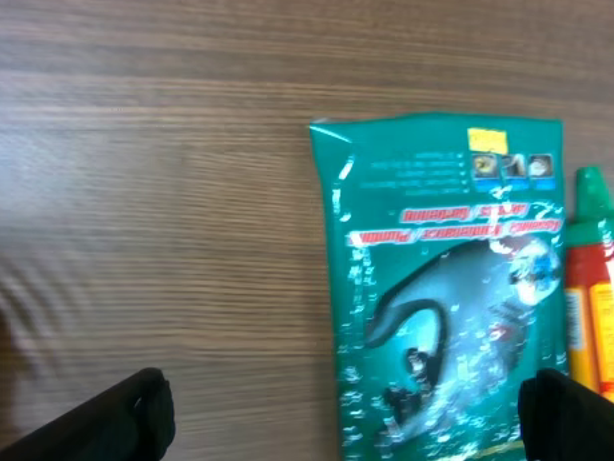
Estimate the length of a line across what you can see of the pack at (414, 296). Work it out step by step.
Actual span: about 12.3 cm
Endpoints: (331, 299), (561, 292)
Span in pixels = sqrt((561 - 331)^2 + (299 - 292)^2) = 230 px
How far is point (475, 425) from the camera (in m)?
0.22
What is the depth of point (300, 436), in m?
0.22
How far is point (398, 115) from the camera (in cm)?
23.1
